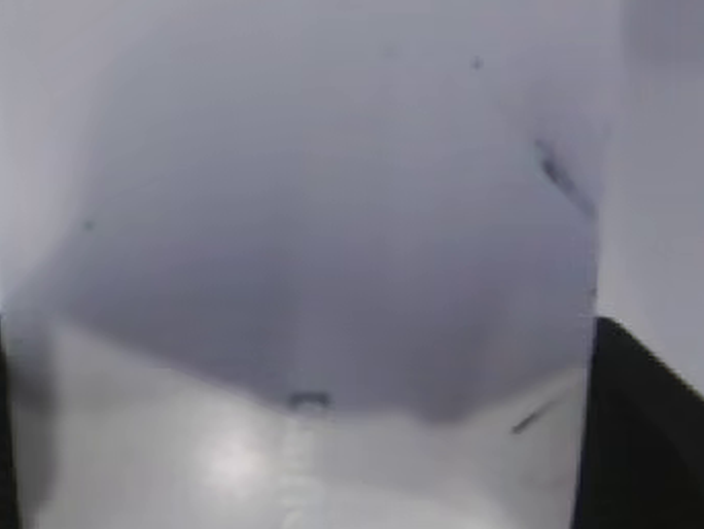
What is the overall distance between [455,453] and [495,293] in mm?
18

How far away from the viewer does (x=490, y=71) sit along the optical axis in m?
0.10

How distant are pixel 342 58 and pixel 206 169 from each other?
0.02 m

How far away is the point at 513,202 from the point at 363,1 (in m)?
0.03

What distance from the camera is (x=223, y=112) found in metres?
0.10

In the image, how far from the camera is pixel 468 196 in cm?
10.0

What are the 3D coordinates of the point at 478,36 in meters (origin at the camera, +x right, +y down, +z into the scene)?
(0.012, -0.022, 0.095)

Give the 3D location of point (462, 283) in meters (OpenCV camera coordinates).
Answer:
(0.011, 0.002, 0.103)

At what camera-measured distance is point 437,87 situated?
0.315 feet

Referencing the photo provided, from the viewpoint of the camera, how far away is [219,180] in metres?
0.10

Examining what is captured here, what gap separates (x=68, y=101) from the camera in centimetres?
9.5

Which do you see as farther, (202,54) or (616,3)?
(616,3)

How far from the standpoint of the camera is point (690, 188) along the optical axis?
0.806ft

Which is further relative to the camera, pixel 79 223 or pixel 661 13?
pixel 661 13

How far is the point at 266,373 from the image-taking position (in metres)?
0.10

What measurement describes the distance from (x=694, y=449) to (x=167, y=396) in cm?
5.1

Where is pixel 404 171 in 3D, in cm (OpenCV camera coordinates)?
(0.5, -0.9, 9.8)

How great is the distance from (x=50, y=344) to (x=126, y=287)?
1.0cm

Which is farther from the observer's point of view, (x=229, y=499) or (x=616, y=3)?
(x=616, y=3)

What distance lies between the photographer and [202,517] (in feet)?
0.36
